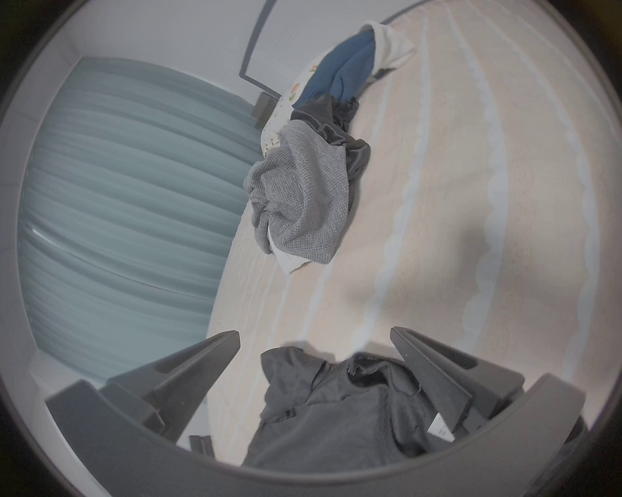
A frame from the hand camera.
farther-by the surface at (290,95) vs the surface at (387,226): 343 mm
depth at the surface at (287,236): 185 mm
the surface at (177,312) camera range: 1162 mm
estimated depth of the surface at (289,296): 253 mm
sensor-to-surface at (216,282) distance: 1298 mm
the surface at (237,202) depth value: 1254 mm
